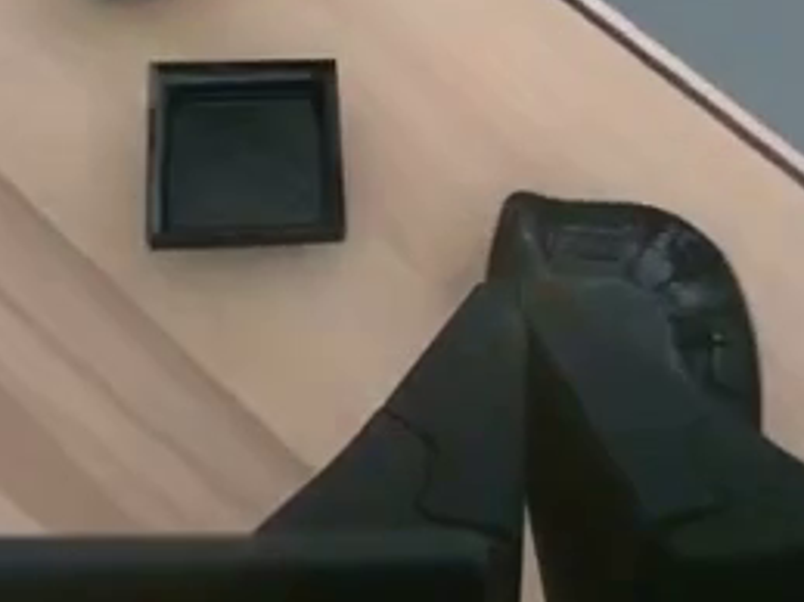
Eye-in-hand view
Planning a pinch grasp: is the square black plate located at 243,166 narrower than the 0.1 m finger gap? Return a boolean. True
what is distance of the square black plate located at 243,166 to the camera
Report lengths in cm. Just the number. 33.4
